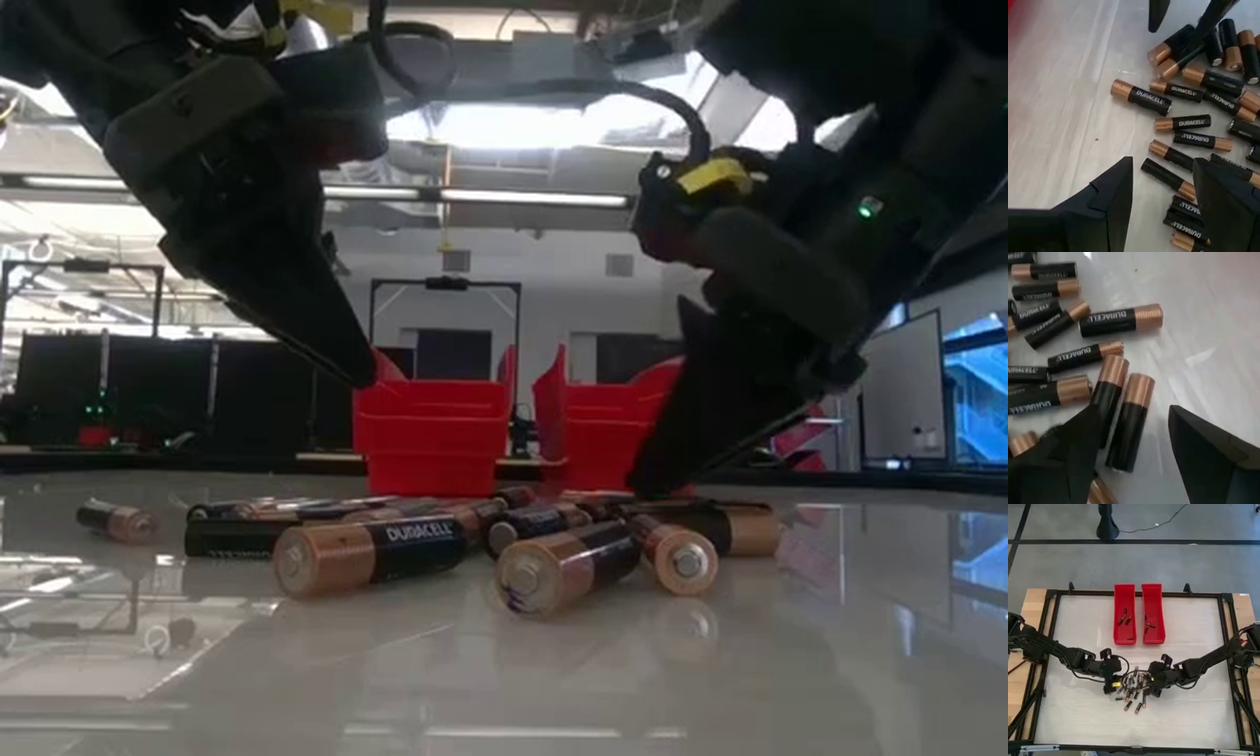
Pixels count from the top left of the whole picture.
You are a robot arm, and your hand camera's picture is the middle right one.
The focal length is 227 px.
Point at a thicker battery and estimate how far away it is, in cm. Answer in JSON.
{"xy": [1129, 423], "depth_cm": 11.0}
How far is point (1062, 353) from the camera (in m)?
0.130
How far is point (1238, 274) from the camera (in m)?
0.149
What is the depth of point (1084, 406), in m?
0.126
